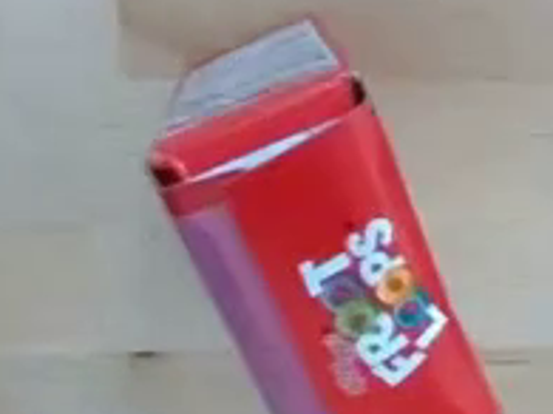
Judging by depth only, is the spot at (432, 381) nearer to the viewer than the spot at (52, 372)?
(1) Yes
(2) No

1

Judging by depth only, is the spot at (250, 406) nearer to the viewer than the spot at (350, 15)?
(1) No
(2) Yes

1

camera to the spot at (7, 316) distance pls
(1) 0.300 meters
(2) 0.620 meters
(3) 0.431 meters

1

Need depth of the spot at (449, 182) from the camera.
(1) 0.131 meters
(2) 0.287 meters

2

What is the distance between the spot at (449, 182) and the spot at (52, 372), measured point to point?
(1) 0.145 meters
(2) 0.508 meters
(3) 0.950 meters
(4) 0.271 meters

1

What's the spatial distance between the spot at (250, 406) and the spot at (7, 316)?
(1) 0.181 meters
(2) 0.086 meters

2

